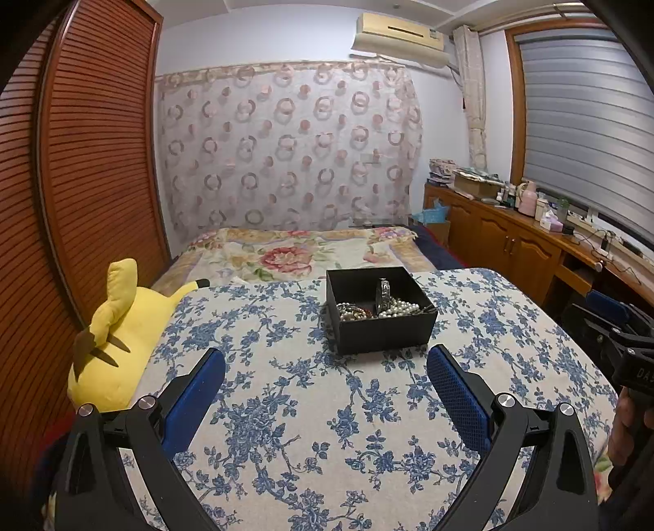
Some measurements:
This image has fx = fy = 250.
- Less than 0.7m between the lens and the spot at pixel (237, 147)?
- No
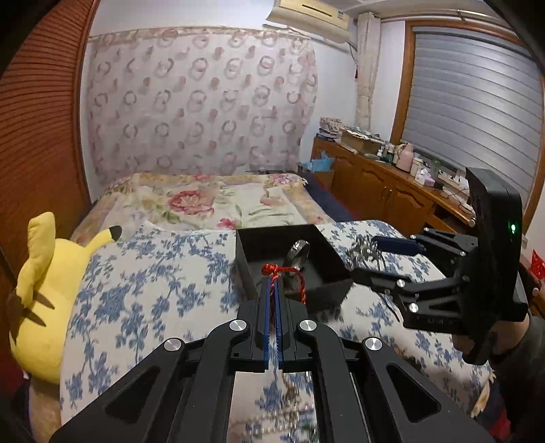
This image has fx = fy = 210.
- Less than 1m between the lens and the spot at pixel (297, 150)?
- No
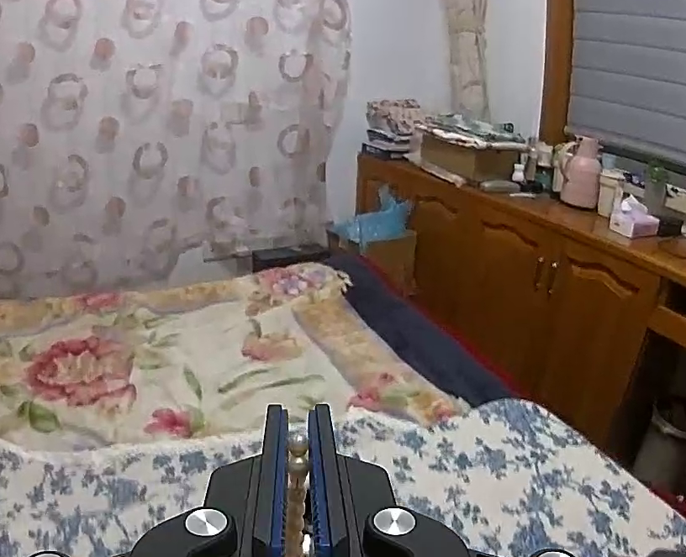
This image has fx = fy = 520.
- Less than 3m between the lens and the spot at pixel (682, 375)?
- Yes
